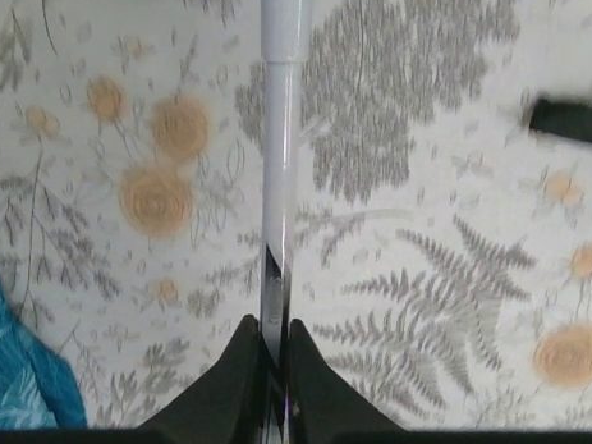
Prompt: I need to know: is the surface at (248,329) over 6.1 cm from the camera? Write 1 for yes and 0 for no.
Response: 1

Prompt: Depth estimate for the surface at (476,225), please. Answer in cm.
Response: 27.4

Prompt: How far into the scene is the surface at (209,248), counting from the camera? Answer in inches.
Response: 11.5

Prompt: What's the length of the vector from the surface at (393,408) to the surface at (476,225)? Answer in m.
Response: 0.121

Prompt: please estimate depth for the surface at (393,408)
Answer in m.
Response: 0.319

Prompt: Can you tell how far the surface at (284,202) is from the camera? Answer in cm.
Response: 11.5

